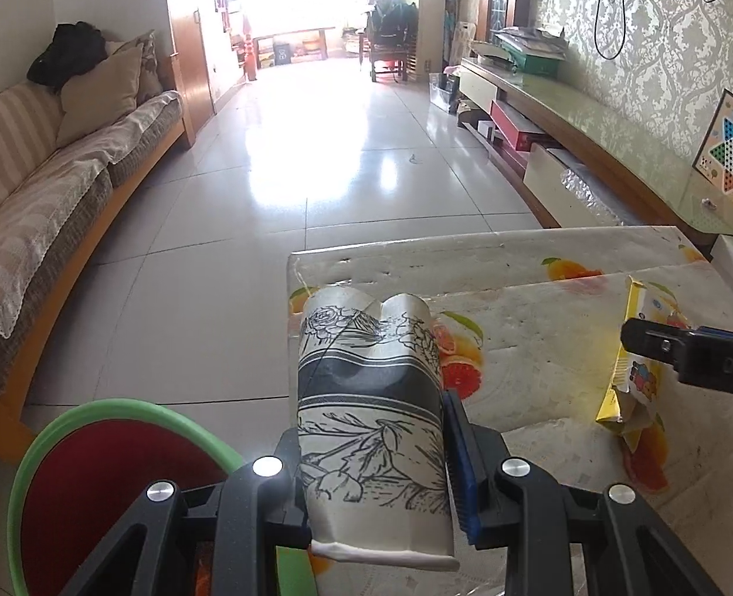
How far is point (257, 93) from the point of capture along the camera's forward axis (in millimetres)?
2566

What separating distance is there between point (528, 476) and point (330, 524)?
4.6 cm

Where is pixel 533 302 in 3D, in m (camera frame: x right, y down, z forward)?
(0.143, 0.003, 0.286)

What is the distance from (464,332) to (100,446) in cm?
29.2

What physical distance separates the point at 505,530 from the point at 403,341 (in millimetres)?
56

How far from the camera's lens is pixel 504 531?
60mm

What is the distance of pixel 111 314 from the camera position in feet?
2.933

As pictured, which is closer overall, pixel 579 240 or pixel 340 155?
pixel 579 240

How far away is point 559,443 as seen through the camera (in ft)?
0.648

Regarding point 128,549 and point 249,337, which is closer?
point 128,549

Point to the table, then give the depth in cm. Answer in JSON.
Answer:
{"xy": [539, 385], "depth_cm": 23.0}

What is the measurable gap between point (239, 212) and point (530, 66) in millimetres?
1401

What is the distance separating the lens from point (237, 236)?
43.81 inches

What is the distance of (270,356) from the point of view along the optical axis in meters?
0.785

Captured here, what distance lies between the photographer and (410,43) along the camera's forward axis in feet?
7.809

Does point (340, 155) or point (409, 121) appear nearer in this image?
point (340, 155)

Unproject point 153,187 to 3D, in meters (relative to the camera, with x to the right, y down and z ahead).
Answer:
(-1.031, -0.534, 1.459)

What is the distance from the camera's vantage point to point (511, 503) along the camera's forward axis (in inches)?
2.60

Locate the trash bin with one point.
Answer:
[34, 461]
